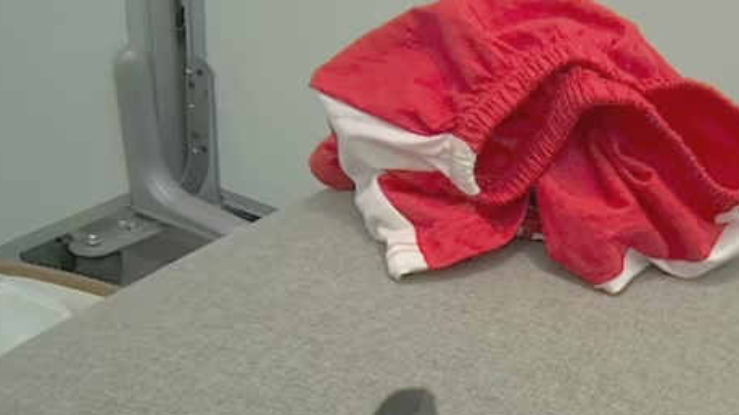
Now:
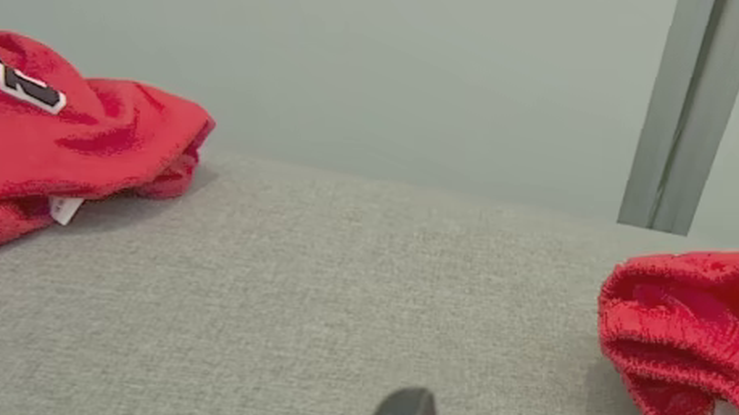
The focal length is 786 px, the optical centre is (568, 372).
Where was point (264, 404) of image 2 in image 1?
out of view
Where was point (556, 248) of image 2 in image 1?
out of view
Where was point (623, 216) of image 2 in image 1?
out of view
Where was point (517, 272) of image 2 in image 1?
out of view
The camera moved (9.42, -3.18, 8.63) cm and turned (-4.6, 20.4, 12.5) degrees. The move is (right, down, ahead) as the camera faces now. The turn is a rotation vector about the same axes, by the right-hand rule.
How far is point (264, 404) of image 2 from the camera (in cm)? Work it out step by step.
In image 1: out of view, so can't triangulate
Estimated depth ≈ 25.7 cm
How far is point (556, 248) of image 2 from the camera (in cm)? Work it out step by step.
In image 1: out of view, so can't triangulate
Estimated depth ≈ 40.8 cm
